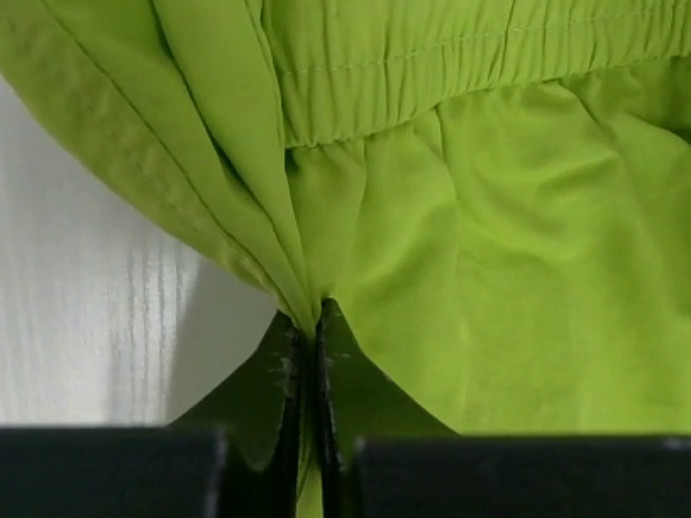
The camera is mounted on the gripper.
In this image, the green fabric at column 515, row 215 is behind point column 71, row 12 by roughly 7 cm.
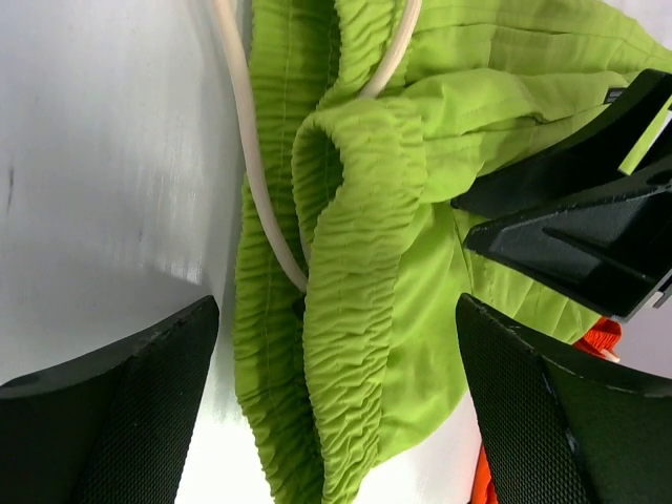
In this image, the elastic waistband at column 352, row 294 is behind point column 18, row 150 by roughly 3 cm.
